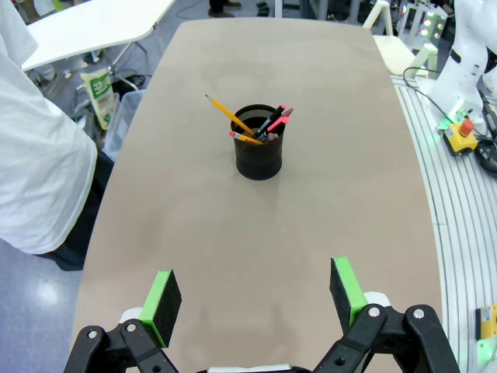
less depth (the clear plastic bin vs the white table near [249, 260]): The white table.
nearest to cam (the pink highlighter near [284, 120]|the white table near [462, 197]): The pink highlighter.
